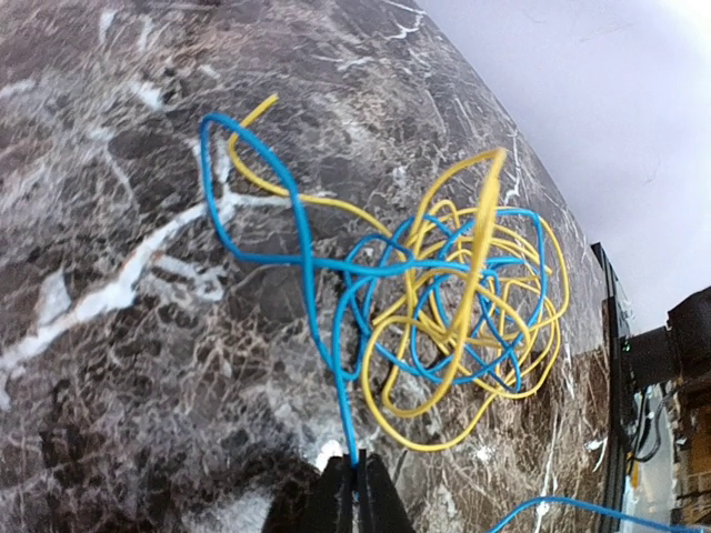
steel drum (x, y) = not in frame
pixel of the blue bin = no blue bin in view
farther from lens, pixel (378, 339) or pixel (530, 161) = pixel (530, 161)
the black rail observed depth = 326 mm
